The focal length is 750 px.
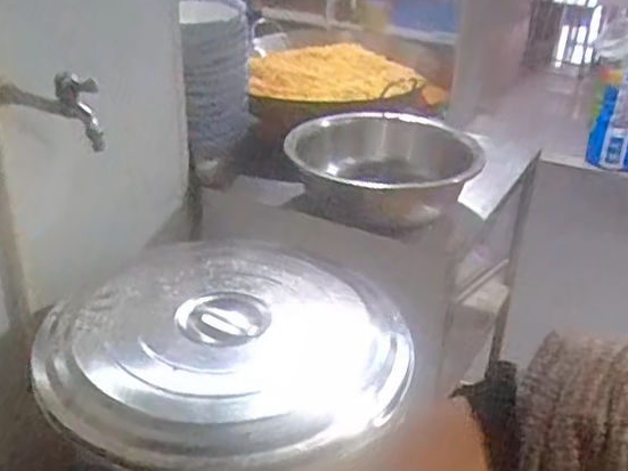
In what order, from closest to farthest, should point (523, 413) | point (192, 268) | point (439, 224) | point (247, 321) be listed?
point (523, 413) < point (247, 321) < point (192, 268) < point (439, 224)

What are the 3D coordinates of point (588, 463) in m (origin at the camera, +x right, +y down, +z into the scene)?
(0.118, 0.098, 0.323)

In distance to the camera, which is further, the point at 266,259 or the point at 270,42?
the point at 270,42

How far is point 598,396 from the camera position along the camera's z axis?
0.33 meters

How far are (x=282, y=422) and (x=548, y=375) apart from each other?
612 millimetres

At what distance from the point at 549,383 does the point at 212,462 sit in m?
0.59

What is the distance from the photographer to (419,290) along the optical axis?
5.137 feet

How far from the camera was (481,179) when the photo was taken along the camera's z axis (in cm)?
156.0

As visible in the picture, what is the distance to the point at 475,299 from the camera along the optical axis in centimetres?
196.4

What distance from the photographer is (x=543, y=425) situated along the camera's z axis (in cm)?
34.1

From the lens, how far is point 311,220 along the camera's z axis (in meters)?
1.46

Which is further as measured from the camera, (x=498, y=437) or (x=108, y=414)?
(x=108, y=414)

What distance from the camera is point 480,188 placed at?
61.72 inches

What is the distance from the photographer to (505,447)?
1.152ft

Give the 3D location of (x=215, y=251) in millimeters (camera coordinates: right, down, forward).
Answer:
(-164, 27, 1255)

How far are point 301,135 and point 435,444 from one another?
1123mm

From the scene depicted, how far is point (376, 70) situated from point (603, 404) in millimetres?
1539

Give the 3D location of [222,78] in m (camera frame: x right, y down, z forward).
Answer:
(-0.186, -0.320, 1.539)

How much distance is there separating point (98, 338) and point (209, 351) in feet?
0.55

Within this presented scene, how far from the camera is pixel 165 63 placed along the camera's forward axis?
1402 millimetres

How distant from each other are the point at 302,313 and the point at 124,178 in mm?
361

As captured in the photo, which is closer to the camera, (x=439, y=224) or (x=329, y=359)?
(x=329, y=359)

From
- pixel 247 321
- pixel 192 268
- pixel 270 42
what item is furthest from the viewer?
pixel 270 42
